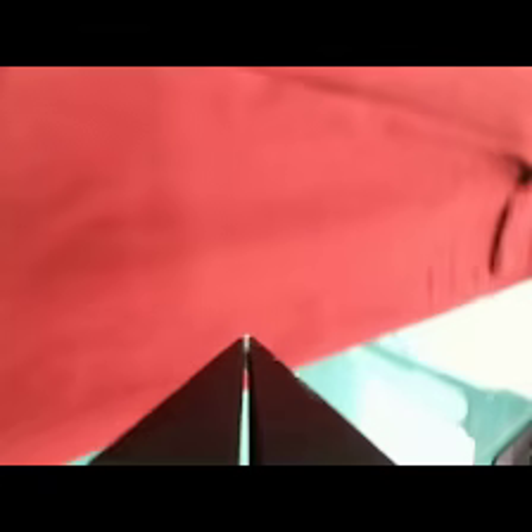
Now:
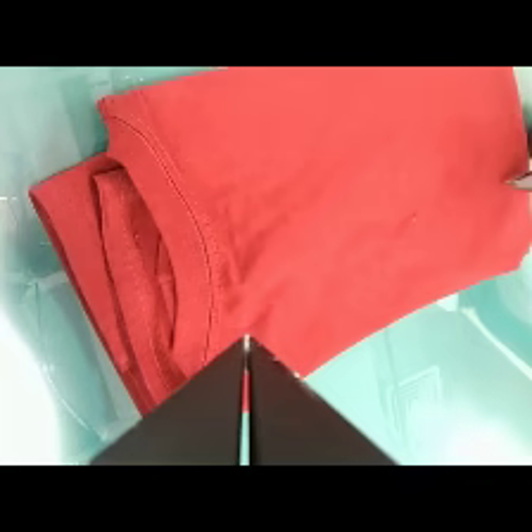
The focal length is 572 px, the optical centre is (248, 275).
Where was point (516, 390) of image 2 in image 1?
[425, 400]
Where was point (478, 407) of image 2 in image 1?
[391, 420]
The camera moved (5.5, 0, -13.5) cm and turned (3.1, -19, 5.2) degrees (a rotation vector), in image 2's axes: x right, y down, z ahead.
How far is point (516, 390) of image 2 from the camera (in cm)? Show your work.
In image 1: (425, 400)
Lens distortion: small
Corrected for the turn = (425, 400) rotated by (-3.1, 19, -5.2) degrees = (687, 430)
Disparity in x = 687 − 516 = 171 px
Pixels from centre = 687 − 248 = 439 px
Depth = (focal length × move right − pixels from centre × move ahead) ÷ disparity = (572 × 5.5 − 439 × (-13.5)) ÷ 171 = (3146 − (-5926.5)) ÷ 171 = 9072.5 ÷ 171 = 53.1 cm
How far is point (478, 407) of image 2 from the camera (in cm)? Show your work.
In image 1: (391, 420)
Lens distortion: small
Corrected for the turn = (391, 420) rotated by (-3.1, 19, -5.2) degrees = (642, 455)
Disparity in x = 642 − 478 = 164 px
Pixels from centre = 642 − 248 = 394 px
Depth = (focal length × move right − pixels from centre × move ahead) ÷ disparity = (572 × 5.5 − 394 × (-13.5)) ÷ 164 = (3146 − (-5319)) ÷ 164 = 8465 ÷ 164 = 51.6 cm
